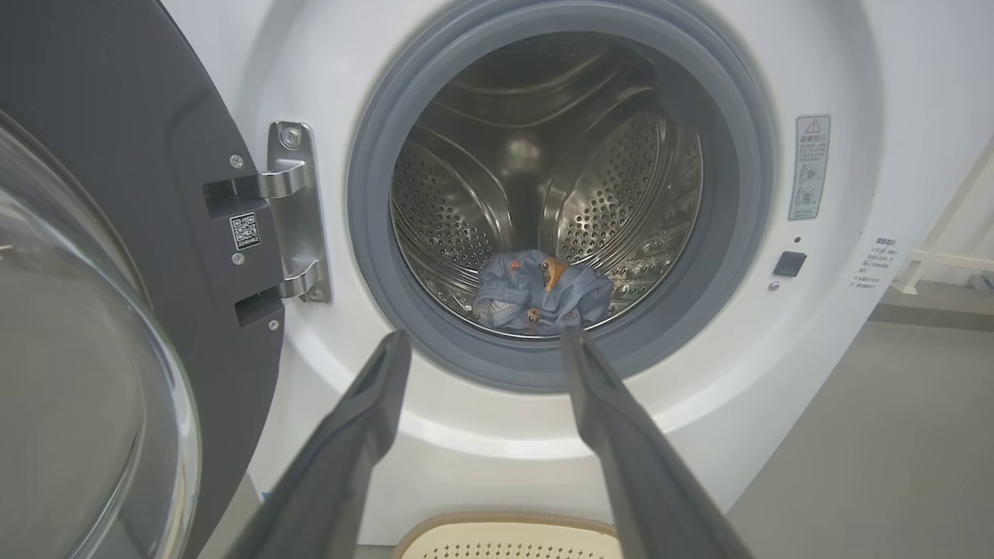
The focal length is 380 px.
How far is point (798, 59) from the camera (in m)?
0.24
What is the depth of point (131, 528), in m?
0.18
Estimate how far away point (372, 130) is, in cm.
24.4
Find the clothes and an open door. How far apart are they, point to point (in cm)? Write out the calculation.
Clothes: pixel (543, 292), depth: about 42.5 cm
Open door: pixel (116, 234), depth: about 15.6 cm
Offset in the image plane: about 22.0 cm
Depth offset = 42.5 - 15.6 = 26.9 cm
Total distance = sqrt(offset in the image plane^2 + depth offset^2) = sqrt(22.0^2 + 26.9^2) = 34.8 cm
